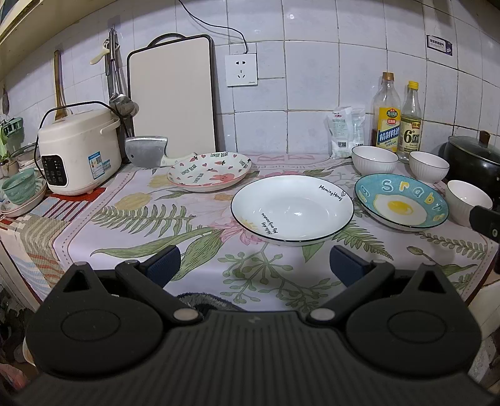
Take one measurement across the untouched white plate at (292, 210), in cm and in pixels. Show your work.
True span ≈ 19.9 cm
Edge pixels: (230, 210), (353, 210)
Apparent span = 353 − 230 = 123 px
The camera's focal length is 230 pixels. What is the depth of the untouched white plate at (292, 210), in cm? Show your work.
Distance from the camera = focal length × true span / apparent span = 230 × 19.9 / 123 = 37.2 cm
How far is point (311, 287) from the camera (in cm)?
28.3
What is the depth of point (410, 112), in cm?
53.9
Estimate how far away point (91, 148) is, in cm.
50.4
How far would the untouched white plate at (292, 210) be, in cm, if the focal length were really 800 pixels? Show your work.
Distance from the camera = focal length × true span / apparent span = 800 × 19.9 / 123 = 129.4 cm
